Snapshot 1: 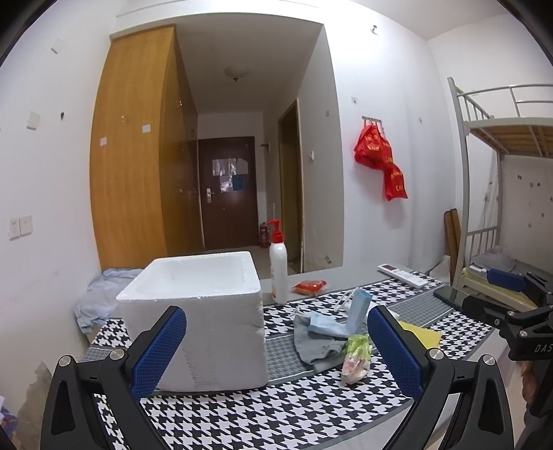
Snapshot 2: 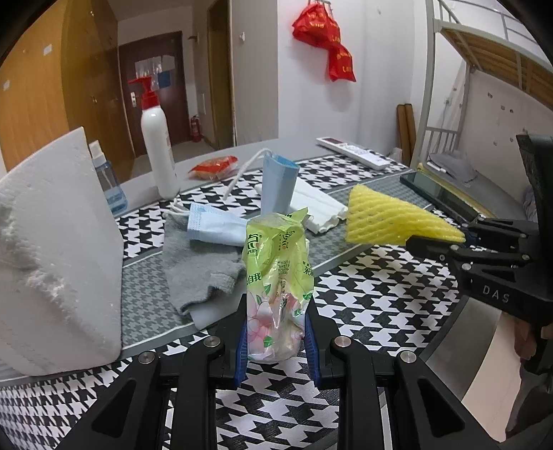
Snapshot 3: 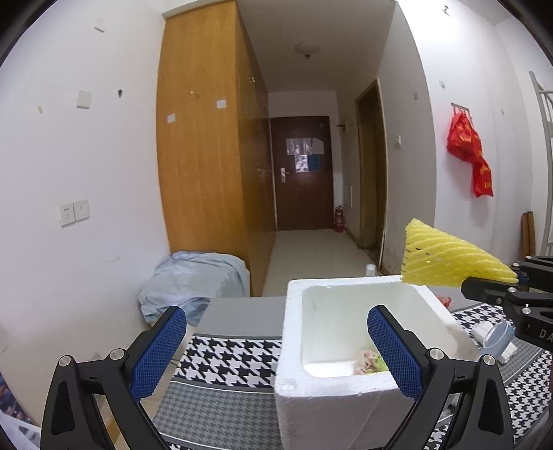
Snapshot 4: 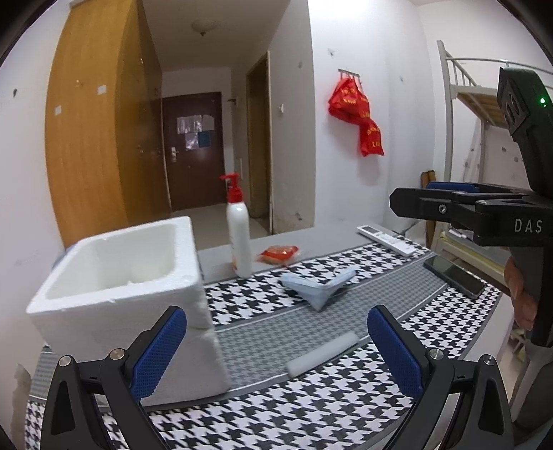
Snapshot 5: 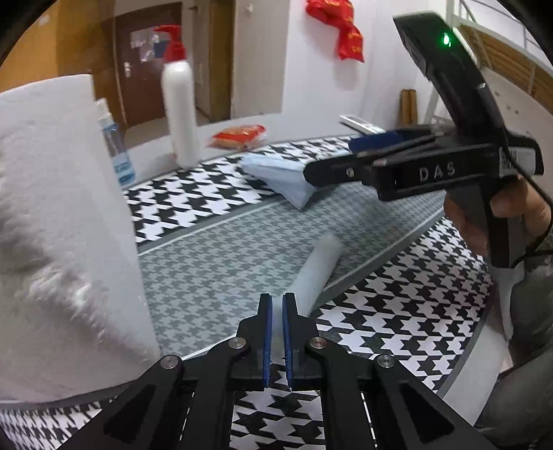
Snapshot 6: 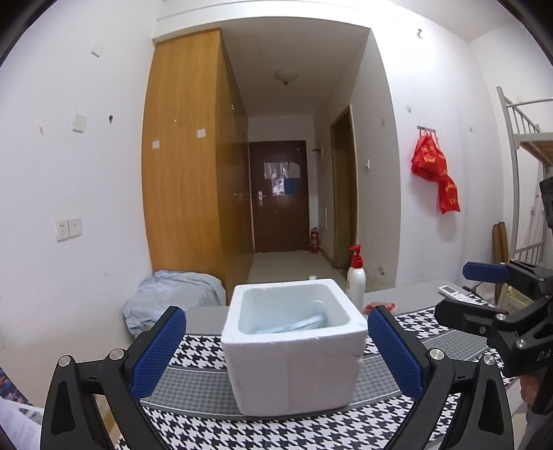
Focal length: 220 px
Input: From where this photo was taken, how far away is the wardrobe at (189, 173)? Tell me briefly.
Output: Estimated at 4.6 feet.
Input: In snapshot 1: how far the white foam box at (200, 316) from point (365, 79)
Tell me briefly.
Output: Close to 6.6 feet.
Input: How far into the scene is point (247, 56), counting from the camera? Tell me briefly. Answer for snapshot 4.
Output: That's 7.7 feet.
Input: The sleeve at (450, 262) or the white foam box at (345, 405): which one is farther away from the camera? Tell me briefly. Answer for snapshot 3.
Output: Probably the sleeve.
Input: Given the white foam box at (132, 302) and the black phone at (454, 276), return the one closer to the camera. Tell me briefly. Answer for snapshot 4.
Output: The white foam box.
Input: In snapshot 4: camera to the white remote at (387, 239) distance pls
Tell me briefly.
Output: The white remote at (387, 239) sits about 1.7 feet away.
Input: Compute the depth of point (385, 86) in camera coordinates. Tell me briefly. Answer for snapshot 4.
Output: Close to 4.7 feet.
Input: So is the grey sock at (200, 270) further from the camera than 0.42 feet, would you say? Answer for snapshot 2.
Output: Yes
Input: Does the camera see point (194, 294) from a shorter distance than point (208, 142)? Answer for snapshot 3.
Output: Yes
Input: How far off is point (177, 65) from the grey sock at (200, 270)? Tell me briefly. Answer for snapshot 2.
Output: 12.7 feet
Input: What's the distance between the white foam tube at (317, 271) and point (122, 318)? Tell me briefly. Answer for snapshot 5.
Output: Roughly 0.4 feet in a straight line.
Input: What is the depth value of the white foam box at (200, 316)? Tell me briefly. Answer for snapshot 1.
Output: That's 0.7 feet.
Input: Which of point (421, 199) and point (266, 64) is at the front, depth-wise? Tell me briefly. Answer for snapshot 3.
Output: That would be point (421, 199).
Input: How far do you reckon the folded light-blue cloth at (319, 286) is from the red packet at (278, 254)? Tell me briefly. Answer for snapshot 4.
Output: About 0.5 feet.
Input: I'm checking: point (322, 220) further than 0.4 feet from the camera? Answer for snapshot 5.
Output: Yes
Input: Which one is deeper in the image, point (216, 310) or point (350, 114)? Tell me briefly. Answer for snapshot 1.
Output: Point (350, 114) is the more distant one.
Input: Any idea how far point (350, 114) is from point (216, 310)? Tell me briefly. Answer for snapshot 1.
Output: They're about 5.5 feet apart.
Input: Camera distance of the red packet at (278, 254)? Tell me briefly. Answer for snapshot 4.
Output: Estimated at 1.5 feet.
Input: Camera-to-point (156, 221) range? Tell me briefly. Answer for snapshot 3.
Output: The camera is 4.3 feet from point (156, 221).
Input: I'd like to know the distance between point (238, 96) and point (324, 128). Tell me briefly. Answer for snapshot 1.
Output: ~6.8 feet
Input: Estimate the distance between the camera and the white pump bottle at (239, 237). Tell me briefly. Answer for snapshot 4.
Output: About 1.3 feet from the camera.
